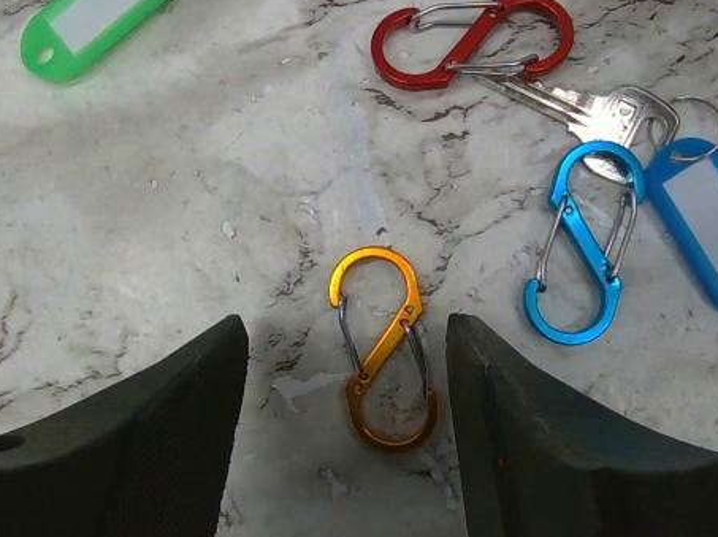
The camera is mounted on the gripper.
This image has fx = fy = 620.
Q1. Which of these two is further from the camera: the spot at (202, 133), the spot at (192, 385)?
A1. The spot at (202, 133).

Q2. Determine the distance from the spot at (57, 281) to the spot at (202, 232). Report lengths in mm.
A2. About 40 millimetres.

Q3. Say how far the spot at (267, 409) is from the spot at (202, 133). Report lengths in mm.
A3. About 73 millimetres.

